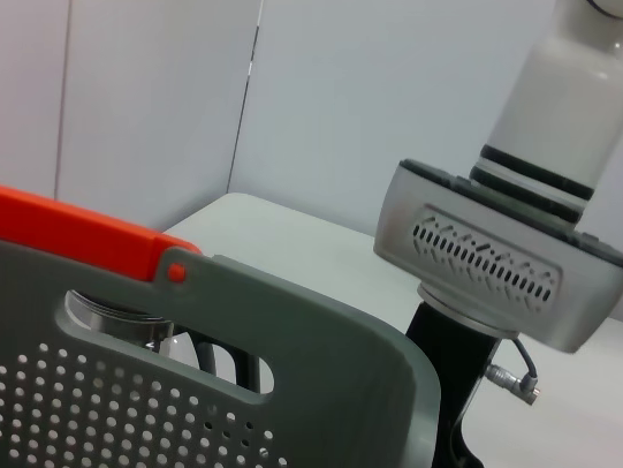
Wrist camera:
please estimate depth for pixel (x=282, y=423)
Approx. 32.7 centimetres.
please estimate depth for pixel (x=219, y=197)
Approx. 93.9 centimetres.
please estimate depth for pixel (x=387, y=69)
Approx. 83.9 centimetres.
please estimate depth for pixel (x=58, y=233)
Approx. 33.0 centimetres.
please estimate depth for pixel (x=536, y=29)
Approx. 78.2 centimetres.
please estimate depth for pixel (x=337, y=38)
Approx. 84.2 centimetres.
